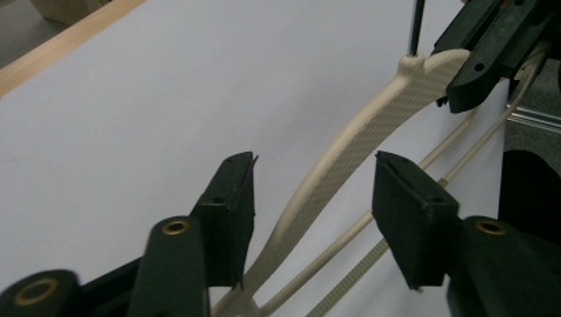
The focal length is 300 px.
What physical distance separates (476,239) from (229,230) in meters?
0.056

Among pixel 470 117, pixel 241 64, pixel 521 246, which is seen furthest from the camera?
pixel 241 64

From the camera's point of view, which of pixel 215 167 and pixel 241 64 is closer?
pixel 215 167

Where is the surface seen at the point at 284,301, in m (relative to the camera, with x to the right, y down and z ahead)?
(0.003, 0.092, 0.192)

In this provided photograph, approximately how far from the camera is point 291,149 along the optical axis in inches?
10.65

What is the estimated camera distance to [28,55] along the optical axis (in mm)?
420

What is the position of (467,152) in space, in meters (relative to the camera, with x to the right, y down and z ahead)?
(0.163, -0.005, 0.257)

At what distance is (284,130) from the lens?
0.933ft

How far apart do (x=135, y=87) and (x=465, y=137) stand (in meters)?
0.341

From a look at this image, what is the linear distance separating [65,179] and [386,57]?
1.147 feet

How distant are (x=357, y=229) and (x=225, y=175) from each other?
0.517 ft

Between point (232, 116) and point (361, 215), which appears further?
point (232, 116)

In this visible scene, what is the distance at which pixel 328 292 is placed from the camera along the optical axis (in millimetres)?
197

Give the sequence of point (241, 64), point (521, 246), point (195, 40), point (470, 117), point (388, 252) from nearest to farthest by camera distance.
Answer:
1. point (521, 246)
2. point (388, 252)
3. point (470, 117)
4. point (241, 64)
5. point (195, 40)

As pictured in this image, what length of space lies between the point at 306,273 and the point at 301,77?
0.210 m

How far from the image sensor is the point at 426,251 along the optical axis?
7.2 centimetres

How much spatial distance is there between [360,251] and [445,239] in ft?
0.491

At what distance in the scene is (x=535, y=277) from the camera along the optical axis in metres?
0.053

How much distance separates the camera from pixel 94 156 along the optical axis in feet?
0.916

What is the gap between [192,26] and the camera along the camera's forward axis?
405mm

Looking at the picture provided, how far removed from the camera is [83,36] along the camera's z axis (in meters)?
0.443

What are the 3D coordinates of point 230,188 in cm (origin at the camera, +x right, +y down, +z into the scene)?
(-1.3, 0.8, 8.0)

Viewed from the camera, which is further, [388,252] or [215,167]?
[215,167]
